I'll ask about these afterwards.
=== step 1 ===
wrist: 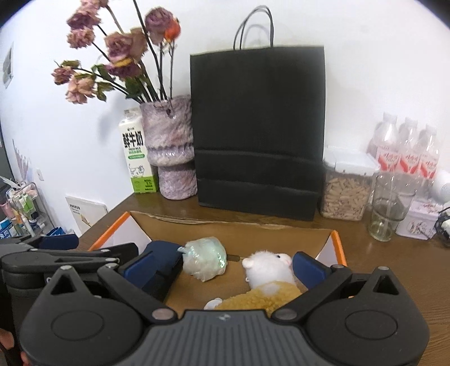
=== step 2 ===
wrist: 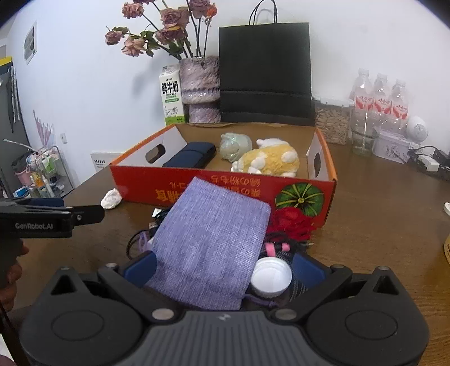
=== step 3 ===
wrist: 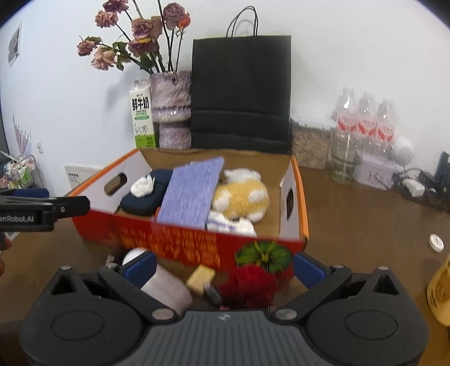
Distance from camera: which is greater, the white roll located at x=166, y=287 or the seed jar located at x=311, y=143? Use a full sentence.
For the white roll located at x=166, y=287 versus the seed jar located at x=311, y=143, the deeper object is the seed jar.
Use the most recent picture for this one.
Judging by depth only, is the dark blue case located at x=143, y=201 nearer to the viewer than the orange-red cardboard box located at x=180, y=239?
No.
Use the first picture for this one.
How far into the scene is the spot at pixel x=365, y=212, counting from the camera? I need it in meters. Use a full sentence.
The spot at pixel x=365, y=212 is at a depth of 0.398 m.
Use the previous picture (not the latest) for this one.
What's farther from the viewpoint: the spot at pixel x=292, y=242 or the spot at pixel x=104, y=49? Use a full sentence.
Of the spot at pixel x=292, y=242 and the spot at pixel x=104, y=49, the more distant from the viewpoint is the spot at pixel x=104, y=49.
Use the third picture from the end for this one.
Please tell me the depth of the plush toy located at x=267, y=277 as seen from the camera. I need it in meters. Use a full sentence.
Relative to the camera, the plush toy located at x=267, y=277 sits at a depth of 0.228 m.
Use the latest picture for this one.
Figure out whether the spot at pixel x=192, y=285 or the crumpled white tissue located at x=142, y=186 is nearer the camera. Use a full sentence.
The crumpled white tissue located at x=142, y=186 and the spot at pixel x=192, y=285 differ in depth, and the closer of them is the spot at pixel x=192, y=285.
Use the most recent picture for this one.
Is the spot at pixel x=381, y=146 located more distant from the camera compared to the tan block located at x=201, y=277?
Yes.
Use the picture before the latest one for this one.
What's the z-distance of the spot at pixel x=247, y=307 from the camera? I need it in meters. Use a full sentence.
Along the camera's viewing axis, the spot at pixel x=247, y=307 is 0.170 m out.
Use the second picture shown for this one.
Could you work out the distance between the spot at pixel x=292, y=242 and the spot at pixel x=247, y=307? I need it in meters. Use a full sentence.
Measured point to point, the spot at pixel x=292, y=242 and the spot at pixel x=247, y=307 are 0.079 m apart.
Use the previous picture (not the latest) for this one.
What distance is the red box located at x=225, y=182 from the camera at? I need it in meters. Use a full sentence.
The red box located at x=225, y=182 appears at a camera distance of 0.250 m.
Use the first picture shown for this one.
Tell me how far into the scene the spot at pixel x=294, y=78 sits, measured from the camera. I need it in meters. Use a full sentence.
The depth at the spot at pixel x=294, y=78 is 0.282 m.
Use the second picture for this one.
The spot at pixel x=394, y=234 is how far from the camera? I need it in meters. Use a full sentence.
Looking through the camera, the spot at pixel x=394, y=234 is about 0.224 m away.
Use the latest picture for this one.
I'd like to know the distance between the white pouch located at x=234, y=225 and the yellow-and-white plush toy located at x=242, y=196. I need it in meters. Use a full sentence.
A straight line from the white pouch located at x=234, y=225 to the yellow-and-white plush toy located at x=242, y=196 would be 0.045 m long.
